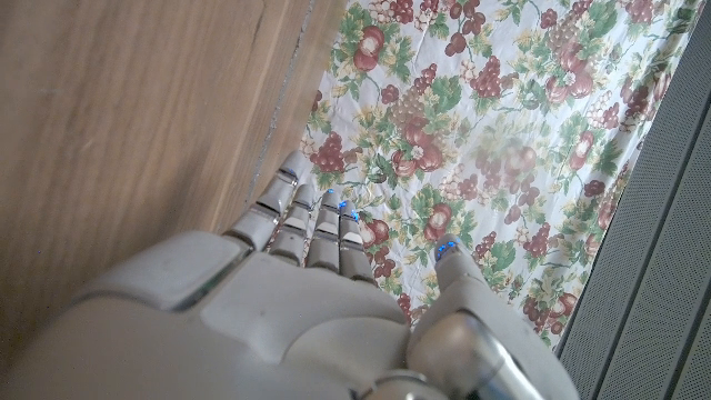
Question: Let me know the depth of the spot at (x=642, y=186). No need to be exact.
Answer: 108 cm or so.

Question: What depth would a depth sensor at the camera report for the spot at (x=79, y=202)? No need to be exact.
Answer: I'd say 10 cm.

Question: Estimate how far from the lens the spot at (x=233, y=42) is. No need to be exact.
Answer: 17 cm from the camera.

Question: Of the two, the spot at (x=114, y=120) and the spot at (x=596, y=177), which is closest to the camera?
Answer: The spot at (x=114, y=120), it seems.

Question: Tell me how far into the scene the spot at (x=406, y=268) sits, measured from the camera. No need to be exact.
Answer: About 65 cm.

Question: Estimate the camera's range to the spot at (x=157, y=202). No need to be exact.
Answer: Estimated at 15 cm.

